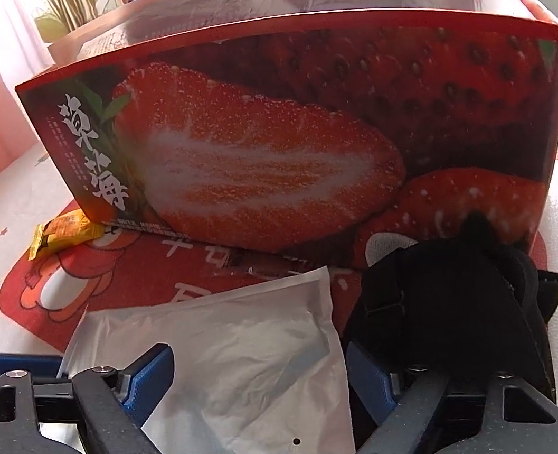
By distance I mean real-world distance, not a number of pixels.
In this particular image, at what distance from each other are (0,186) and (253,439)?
48.9 cm

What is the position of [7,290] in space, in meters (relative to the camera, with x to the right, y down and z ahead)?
(-0.224, 0.049, 0.269)

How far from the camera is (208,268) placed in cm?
23.8

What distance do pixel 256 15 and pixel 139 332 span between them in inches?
7.08

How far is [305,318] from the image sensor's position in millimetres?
187

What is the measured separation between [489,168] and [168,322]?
0.174 metres

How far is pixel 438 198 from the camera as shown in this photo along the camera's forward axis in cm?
15.3

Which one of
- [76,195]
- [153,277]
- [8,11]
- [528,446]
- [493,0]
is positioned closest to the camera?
[528,446]

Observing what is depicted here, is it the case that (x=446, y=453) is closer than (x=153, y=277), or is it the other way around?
(x=446, y=453)

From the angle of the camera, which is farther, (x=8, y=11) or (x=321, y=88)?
(x=8, y=11)

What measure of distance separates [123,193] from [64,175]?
0.064 meters

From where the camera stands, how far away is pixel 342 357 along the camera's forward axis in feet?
0.547

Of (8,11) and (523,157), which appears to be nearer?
(523,157)

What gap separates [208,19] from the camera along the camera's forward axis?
191 mm

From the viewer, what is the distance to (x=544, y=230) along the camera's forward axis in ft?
0.642

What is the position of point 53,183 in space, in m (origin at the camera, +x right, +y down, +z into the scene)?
(-0.250, -0.053, 0.391)

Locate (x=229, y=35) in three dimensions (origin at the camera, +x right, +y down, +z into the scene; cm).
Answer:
(-1.8, -7.5, 14.0)

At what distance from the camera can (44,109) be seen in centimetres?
22.0

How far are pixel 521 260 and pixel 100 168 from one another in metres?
0.242

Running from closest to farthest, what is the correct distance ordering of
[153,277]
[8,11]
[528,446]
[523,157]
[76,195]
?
[528,446] → [523,157] → [153,277] → [76,195] → [8,11]

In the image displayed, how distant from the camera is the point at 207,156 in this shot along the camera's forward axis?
0.193m

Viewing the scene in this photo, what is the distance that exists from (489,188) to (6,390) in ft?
0.554

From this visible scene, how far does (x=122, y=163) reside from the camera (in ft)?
0.740
